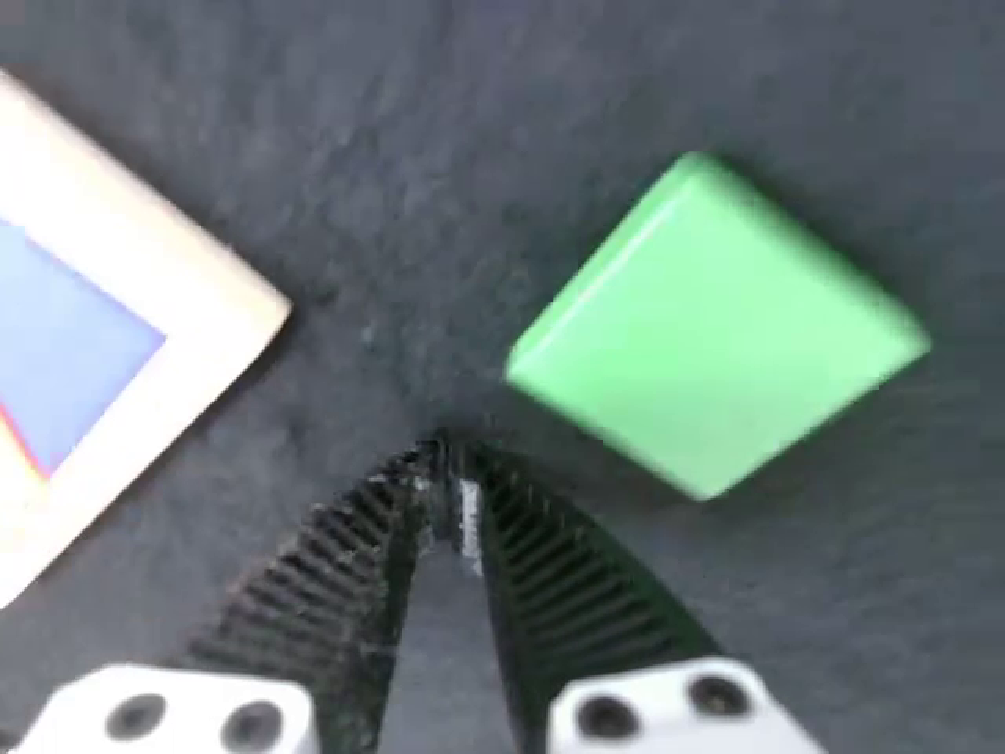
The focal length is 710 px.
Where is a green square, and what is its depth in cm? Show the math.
Position in the image: (715, 322)
Endpoints: (634, 459), (808, 234)
Span in pixels = sqrt((808 - 634)^2 + (459 - 234)^2) = 284 px
Real span ≈ 3.9 cm
Depth = focal length * real span / span in pixels = 710 * 3.9 / 284 = 9.8 cm
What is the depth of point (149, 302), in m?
0.111
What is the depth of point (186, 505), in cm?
14.6
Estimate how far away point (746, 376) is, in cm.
9.4
